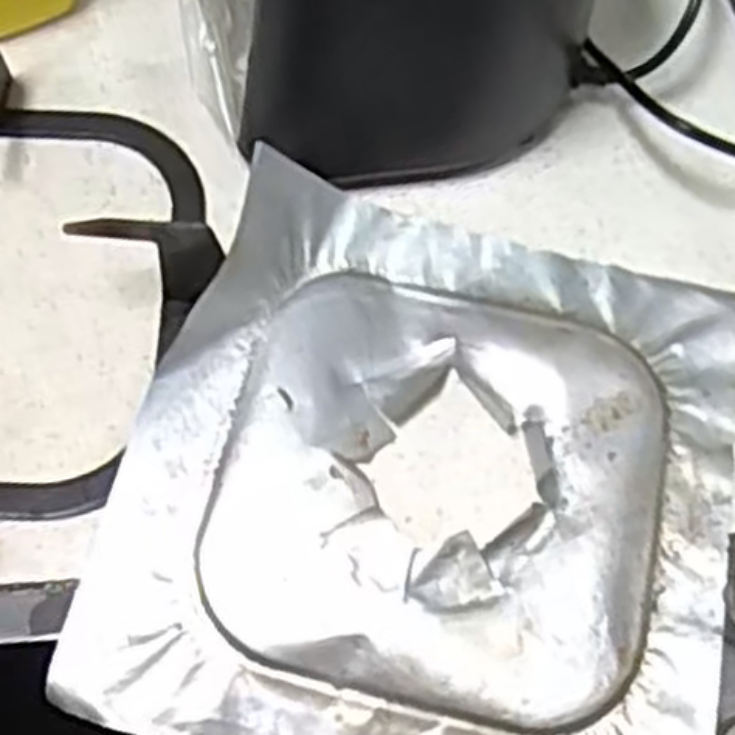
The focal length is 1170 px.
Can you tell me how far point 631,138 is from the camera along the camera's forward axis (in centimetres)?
61.0

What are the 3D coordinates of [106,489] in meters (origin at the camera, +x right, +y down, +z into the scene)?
(-0.114, 0.053, 0.509)

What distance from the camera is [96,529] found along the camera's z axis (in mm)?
502

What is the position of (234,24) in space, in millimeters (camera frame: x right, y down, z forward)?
(-63, -163, 543)

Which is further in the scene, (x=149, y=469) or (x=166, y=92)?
(x=166, y=92)

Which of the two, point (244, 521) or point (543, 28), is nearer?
point (244, 521)

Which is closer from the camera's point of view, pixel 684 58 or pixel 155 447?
pixel 155 447

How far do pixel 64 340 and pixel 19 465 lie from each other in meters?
0.063

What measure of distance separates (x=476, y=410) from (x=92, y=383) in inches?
6.92

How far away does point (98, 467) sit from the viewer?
512 mm

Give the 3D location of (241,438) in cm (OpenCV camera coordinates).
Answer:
(-5.6, 3.1, 51.8)

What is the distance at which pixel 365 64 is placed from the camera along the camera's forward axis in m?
0.532

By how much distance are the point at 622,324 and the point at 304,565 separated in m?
0.192

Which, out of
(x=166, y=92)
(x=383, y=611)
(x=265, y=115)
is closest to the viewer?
(x=383, y=611)

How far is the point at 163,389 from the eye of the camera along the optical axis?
1.704 feet

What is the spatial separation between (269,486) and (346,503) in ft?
0.113

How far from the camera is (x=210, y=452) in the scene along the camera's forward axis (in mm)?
519

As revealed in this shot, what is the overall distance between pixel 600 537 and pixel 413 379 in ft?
0.352

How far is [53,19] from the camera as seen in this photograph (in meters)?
0.623

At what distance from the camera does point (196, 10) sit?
0.578 metres

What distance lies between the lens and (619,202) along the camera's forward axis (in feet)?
1.946

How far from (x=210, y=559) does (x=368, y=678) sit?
0.081 meters

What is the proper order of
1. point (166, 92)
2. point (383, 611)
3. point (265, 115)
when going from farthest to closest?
point (166, 92)
point (265, 115)
point (383, 611)
